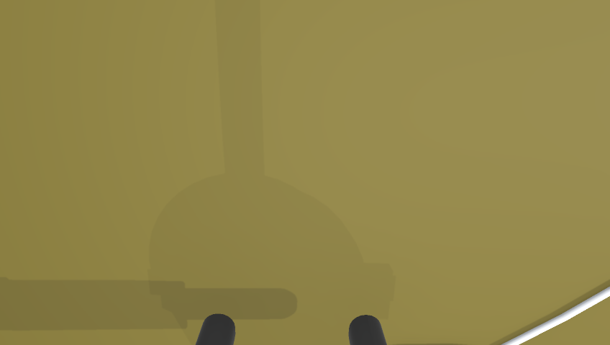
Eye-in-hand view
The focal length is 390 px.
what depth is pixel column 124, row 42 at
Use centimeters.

Measured from the camera, pixel column 124, row 42 is 15cm away.

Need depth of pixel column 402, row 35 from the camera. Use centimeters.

The camera sees pixel column 402, row 35 at a depth of 15cm.

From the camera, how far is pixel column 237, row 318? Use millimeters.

Seen from the camera, pixel column 237, row 318 lies at a depth of 187mm.

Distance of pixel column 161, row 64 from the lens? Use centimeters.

The depth of pixel column 161, row 64 is 15cm.

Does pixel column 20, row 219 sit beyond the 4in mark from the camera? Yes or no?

yes

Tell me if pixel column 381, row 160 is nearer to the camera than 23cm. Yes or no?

yes

